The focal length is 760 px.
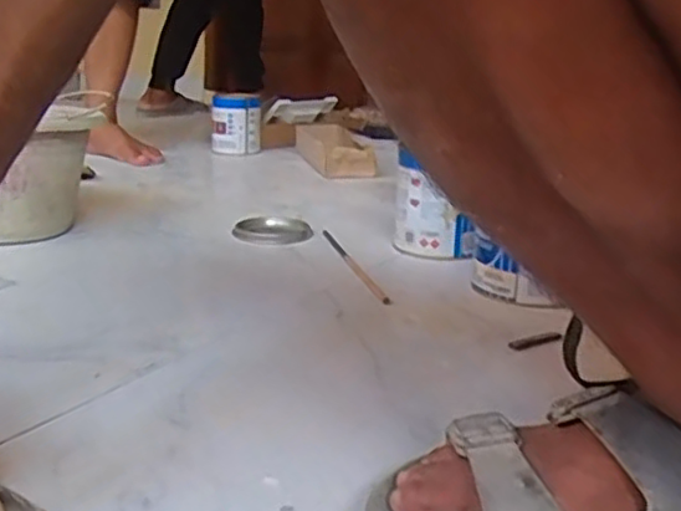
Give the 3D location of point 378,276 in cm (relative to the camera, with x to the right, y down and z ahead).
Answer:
(4.0, 2.2, 84.0)

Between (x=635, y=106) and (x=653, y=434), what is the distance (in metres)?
0.213

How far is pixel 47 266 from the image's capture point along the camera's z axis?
829 millimetres

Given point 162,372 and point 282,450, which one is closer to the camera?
point 282,450

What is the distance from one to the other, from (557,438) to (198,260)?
54.8 cm

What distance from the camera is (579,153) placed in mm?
247

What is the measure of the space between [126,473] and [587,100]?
34.1 cm

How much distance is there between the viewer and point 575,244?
30.6 cm

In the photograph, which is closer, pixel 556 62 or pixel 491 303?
pixel 556 62

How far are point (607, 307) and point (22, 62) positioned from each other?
0.930 feet

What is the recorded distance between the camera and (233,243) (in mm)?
947

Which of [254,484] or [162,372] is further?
[162,372]

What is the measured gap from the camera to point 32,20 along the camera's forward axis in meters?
0.329

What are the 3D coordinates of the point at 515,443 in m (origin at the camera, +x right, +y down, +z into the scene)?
(0.091, 0.099, 0.426)

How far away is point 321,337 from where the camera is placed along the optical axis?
0.663 metres

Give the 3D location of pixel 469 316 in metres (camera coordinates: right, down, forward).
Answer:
(0.118, 0.055, 0.730)

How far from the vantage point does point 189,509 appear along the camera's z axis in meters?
0.420

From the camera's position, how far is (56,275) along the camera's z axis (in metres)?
0.800

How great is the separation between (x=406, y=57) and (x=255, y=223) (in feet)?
2.552

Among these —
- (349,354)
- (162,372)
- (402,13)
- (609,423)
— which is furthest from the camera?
(349,354)

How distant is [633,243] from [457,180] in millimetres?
64

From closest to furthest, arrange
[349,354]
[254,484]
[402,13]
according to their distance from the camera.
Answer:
1. [402,13]
2. [254,484]
3. [349,354]

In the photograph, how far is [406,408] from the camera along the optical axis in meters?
0.553
